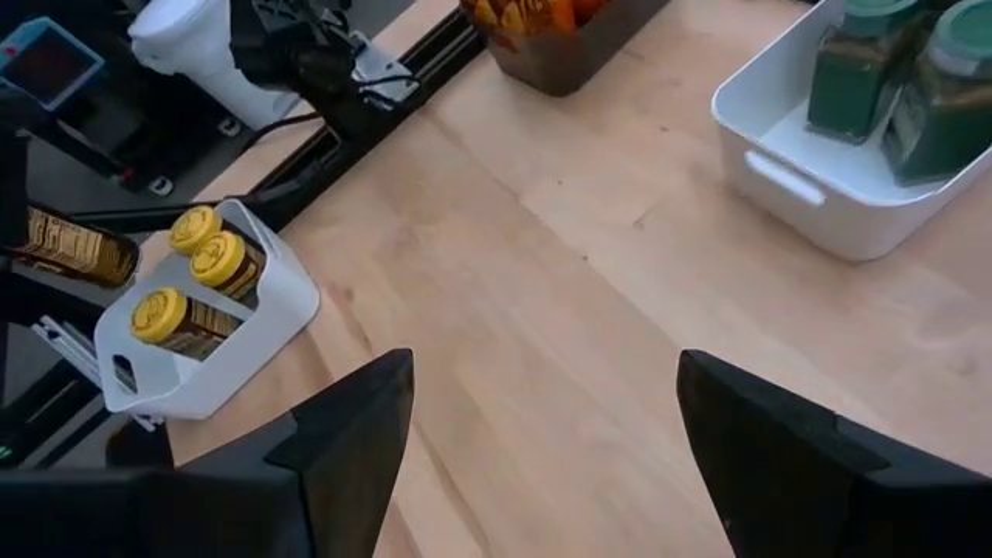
* **fingertips → the yellow-lidded spice jar seen at 177,323 (centimeters):** 42
* **the lid seen at 214,261 sideways correction (centimeters; use signs: + is right):** -25
* **end effector approach distance the lid seen at 214,261 (centimeters):** 31
